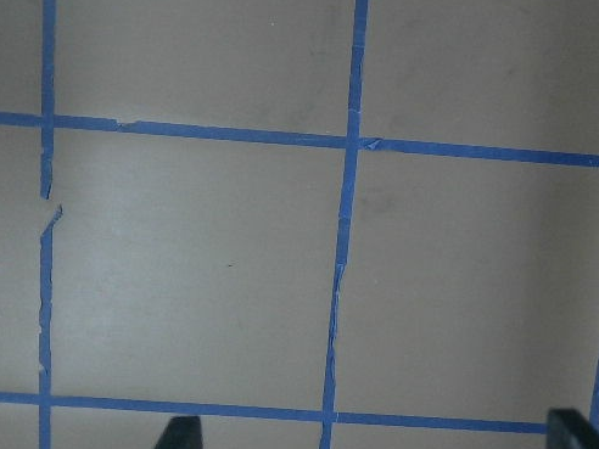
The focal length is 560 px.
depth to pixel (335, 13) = 442 mm
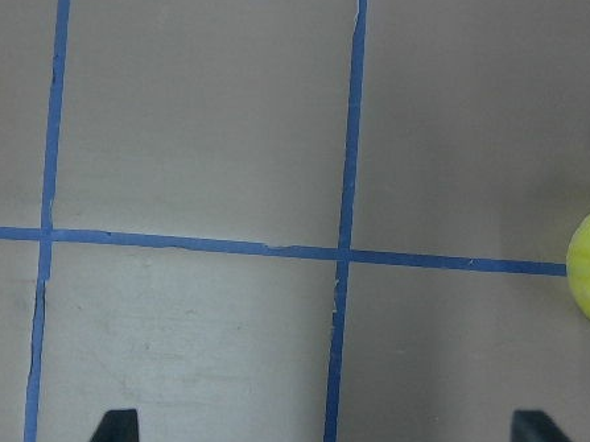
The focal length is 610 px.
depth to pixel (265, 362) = 485 mm
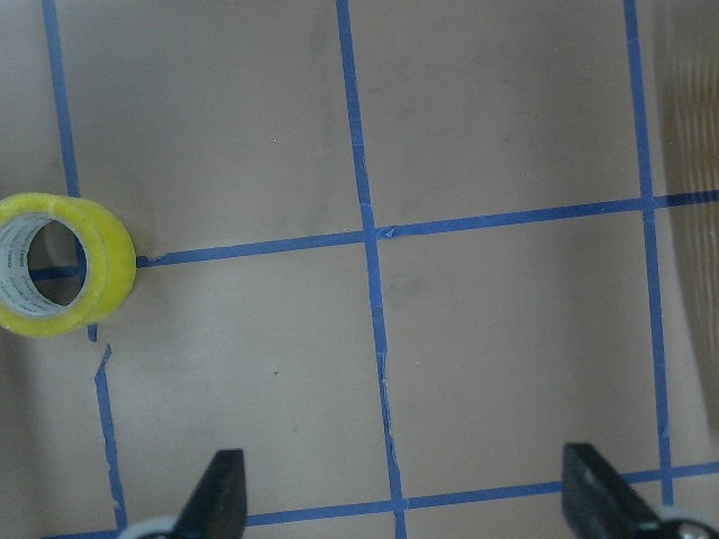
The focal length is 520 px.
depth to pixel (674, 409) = 455 mm
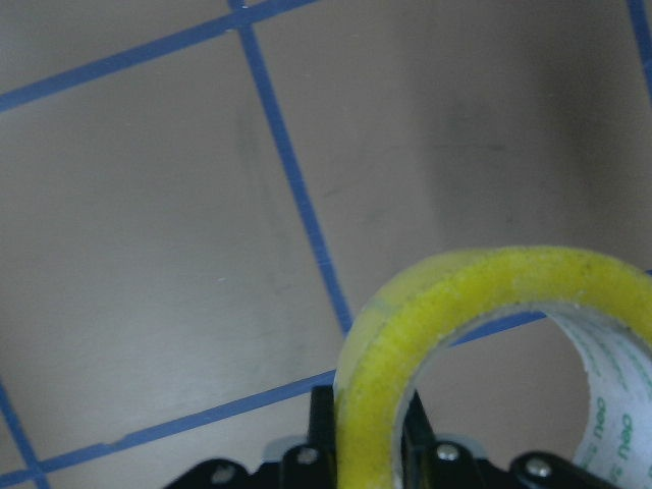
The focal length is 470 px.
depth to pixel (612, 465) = 155 mm
